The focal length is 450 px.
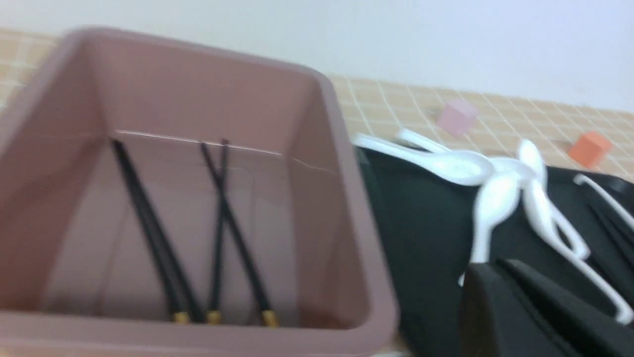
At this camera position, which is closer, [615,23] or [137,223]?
[137,223]

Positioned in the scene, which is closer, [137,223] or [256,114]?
[137,223]

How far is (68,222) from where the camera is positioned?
0.330 metres

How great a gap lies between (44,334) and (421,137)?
422 millimetres

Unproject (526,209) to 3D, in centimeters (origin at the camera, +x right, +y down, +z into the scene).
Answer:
(22.1, 2.7, 47.9)

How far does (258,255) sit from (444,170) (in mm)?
241

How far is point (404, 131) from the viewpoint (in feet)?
1.692

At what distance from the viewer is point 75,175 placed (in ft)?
1.146

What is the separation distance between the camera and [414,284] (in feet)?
1.207

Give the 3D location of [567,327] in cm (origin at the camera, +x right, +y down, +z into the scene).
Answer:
(4.8, 2.8, 8.8)

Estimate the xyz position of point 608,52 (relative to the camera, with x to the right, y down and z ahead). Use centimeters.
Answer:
(47.3, -21.4, 73.1)

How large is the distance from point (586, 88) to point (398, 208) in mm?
540

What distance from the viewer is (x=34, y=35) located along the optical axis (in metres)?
0.537

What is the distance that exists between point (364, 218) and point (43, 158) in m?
0.216

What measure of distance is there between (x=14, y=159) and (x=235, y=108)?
0.204 meters

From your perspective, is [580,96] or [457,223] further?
[580,96]

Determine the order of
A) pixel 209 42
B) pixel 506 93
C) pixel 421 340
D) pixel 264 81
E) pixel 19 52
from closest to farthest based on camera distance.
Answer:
pixel 421 340
pixel 264 81
pixel 19 52
pixel 209 42
pixel 506 93

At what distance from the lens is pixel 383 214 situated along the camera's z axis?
1.388 ft

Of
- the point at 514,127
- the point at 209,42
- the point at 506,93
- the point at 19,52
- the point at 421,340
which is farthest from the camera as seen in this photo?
the point at 506,93

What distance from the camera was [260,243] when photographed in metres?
0.367

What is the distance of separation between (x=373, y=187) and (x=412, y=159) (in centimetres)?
7.2

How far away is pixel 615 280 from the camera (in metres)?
0.441

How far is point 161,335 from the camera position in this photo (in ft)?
0.625
